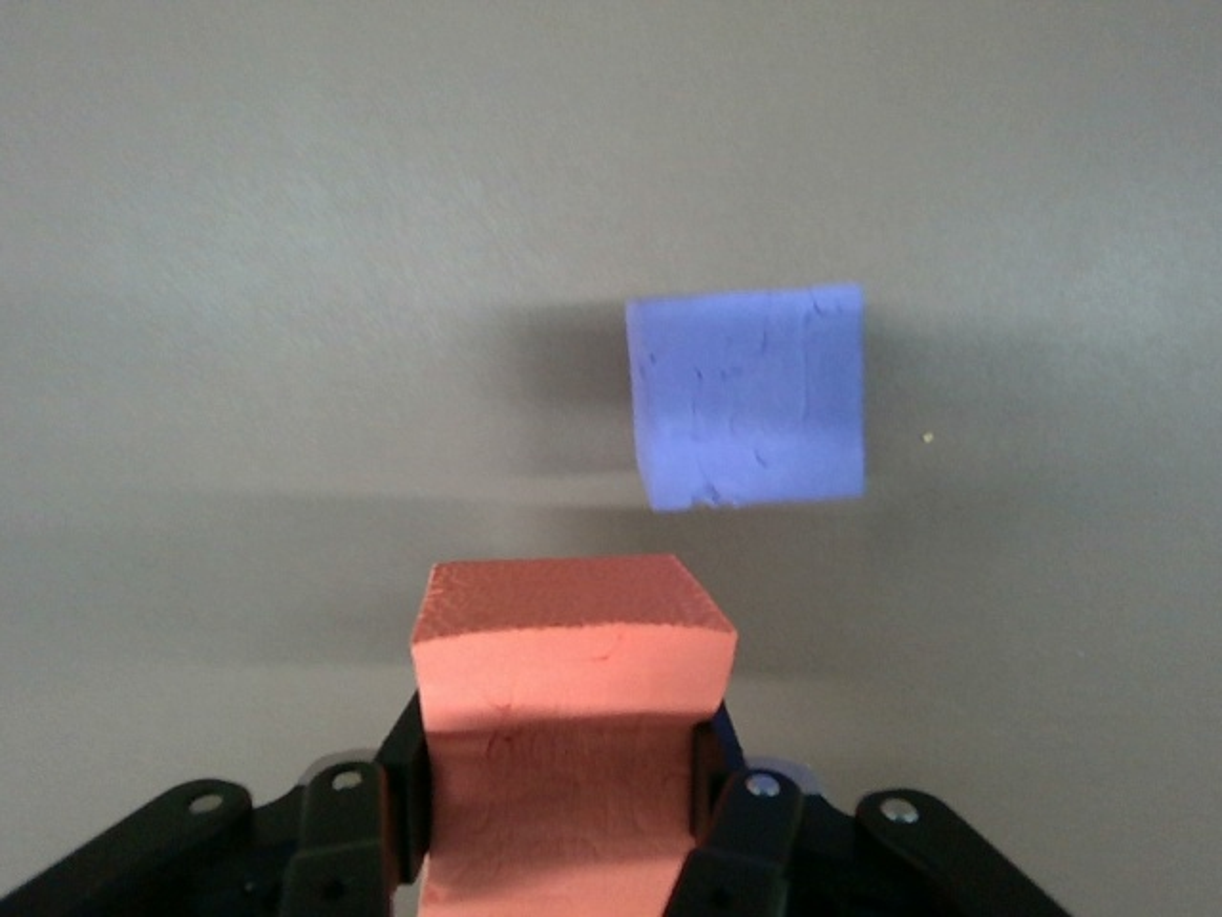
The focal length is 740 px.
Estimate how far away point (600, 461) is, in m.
0.267
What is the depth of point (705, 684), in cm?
13.6
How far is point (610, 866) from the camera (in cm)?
13.9
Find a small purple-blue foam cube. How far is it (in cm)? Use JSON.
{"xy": [747, 400], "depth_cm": 20.5}
